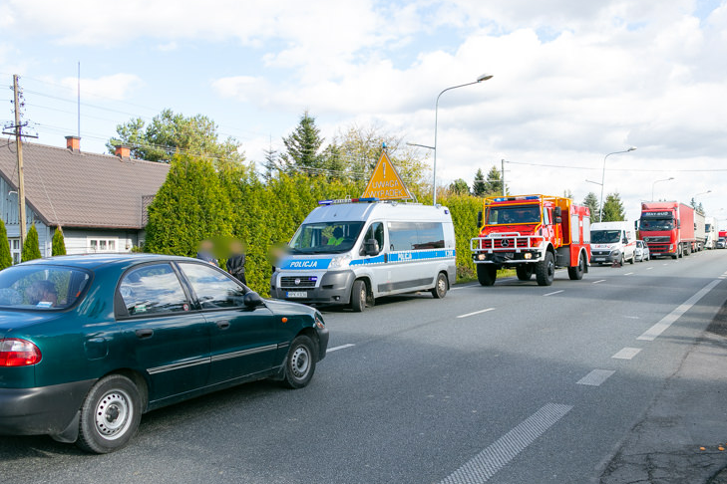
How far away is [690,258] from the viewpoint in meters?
49.6

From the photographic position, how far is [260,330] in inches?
264

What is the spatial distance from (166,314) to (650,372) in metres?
5.80

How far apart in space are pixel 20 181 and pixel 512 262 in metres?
20.4

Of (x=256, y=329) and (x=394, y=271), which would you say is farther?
(x=394, y=271)

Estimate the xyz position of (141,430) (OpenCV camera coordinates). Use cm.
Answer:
(-189, 161, 579)

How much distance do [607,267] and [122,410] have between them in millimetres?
36664

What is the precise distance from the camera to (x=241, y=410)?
645 centimetres

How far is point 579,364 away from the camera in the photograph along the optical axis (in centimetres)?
867

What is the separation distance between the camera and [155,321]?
560 centimetres

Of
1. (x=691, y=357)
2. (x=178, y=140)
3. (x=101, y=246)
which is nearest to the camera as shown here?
(x=691, y=357)

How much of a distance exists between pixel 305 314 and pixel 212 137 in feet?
242

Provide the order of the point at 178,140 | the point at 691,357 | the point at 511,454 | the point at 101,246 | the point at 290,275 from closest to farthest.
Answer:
the point at 511,454 < the point at 691,357 < the point at 290,275 < the point at 101,246 < the point at 178,140

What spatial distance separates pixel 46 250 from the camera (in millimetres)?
32653

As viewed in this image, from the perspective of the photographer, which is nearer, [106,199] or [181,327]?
[181,327]

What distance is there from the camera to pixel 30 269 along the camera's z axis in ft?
18.3

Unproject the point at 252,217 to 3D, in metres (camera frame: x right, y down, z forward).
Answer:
(-3.26, -0.72, 20.09)

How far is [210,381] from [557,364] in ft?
15.3

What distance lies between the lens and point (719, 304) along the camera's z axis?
16.4 m

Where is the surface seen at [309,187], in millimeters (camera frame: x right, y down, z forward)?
(-1776, -1794, 22521)

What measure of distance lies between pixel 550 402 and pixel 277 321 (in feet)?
9.45

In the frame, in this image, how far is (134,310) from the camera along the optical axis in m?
5.51

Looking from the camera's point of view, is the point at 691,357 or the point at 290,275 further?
the point at 290,275
